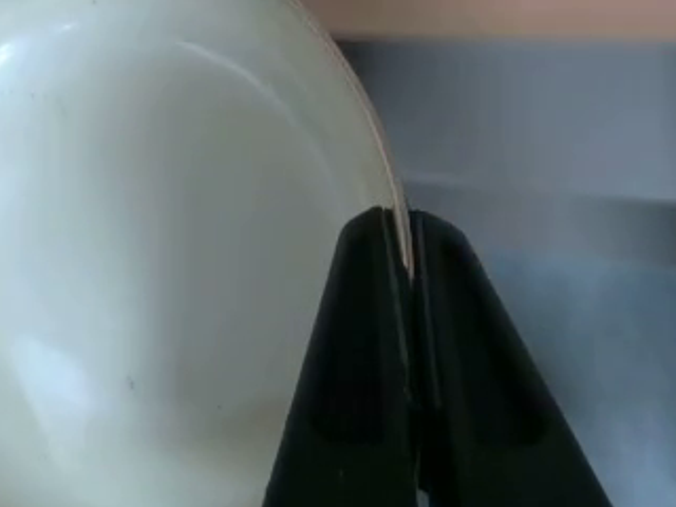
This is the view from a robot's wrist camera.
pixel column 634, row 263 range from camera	81.4cm
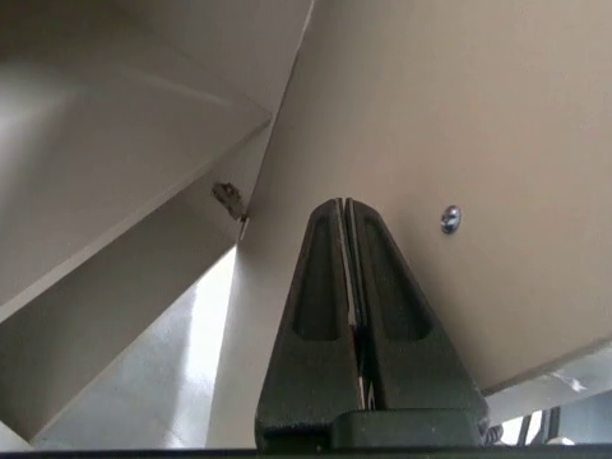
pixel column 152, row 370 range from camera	63.5cm
